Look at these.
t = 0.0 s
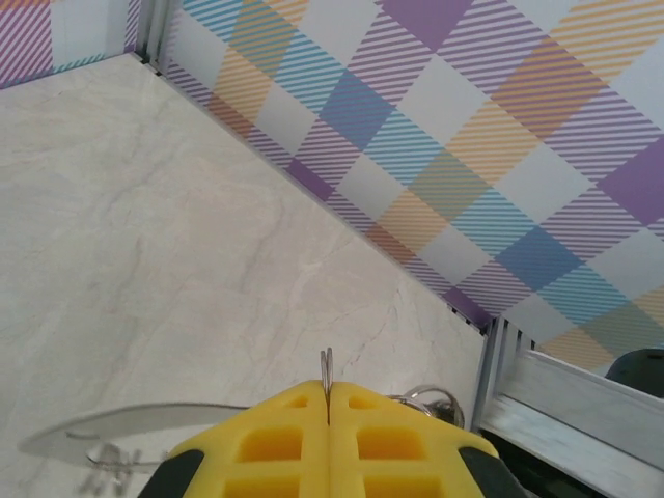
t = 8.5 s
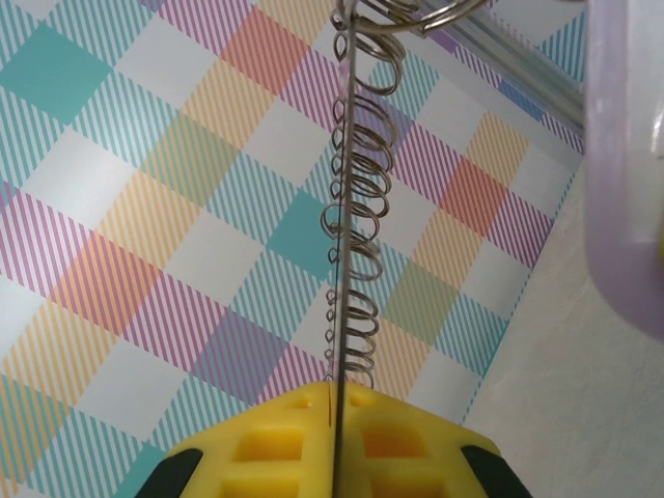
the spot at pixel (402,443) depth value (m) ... 0.072
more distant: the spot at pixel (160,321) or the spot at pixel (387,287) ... spot at pixel (387,287)
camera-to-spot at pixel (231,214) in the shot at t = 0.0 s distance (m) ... 0.536
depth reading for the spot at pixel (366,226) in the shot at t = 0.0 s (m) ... 0.705
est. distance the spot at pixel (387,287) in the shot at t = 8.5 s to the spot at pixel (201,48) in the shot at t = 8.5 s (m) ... 0.390
